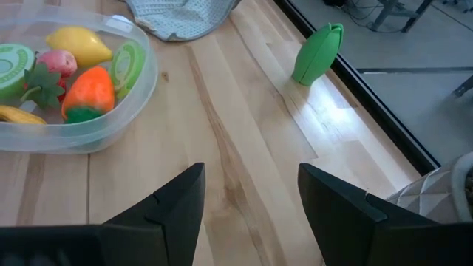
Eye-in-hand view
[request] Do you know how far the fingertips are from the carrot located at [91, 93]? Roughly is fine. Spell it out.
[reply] Eighteen centimetres.
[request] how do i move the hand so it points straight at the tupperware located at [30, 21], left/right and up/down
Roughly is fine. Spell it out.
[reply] Left twenty-three centimetres, up eight centimetres.
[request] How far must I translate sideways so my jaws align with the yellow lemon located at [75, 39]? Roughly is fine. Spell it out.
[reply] Left eighteen centimetres.
